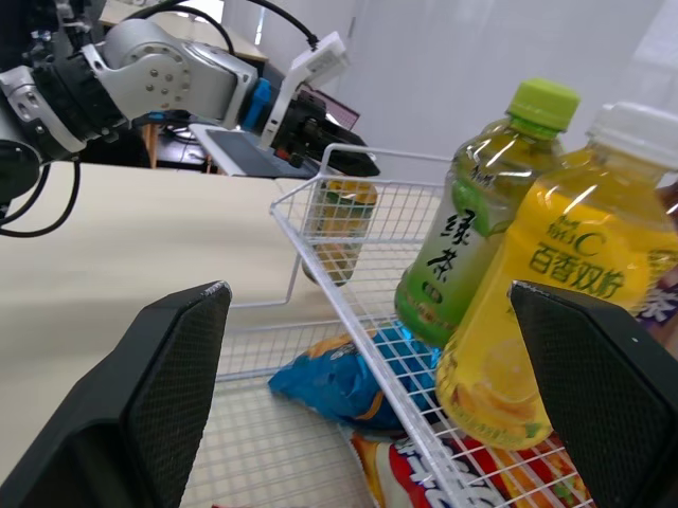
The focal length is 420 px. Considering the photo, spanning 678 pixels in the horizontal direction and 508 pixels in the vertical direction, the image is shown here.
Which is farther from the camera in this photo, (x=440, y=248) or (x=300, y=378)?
(x=300, y=378)

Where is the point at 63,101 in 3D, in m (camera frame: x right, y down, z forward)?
(-0.205, -0.113, 0.303)

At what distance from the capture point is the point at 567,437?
0.08m

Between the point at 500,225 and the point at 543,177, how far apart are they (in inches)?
1.68

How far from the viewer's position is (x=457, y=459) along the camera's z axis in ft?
0.81

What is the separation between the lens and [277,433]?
32.8 cm

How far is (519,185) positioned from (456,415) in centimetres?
11.4

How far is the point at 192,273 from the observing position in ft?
1.54

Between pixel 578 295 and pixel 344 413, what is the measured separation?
239 mm

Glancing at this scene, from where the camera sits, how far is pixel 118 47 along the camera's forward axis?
1.000 ft

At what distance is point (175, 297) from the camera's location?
8.2cm

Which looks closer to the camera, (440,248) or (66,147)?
(440,248)

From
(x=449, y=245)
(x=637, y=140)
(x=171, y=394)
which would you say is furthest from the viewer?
(x=449, y=245)

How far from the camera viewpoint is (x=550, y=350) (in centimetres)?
8.5

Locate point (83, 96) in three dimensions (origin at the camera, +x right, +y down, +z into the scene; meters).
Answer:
(-0.191, -0.116, 0.304)

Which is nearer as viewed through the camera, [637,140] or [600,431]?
[600,431]

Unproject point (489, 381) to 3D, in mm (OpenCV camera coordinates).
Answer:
(66, 56, 182)

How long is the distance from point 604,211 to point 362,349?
11.4 cm

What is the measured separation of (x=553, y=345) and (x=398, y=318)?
0.19m

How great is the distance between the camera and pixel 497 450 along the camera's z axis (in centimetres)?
24.8

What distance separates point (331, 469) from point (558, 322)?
27.8 centimetres

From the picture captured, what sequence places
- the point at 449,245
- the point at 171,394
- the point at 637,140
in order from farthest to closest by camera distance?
the point at 449,245 > the point at 637,140 > the point at 171,394

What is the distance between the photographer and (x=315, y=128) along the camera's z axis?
0.36 meters
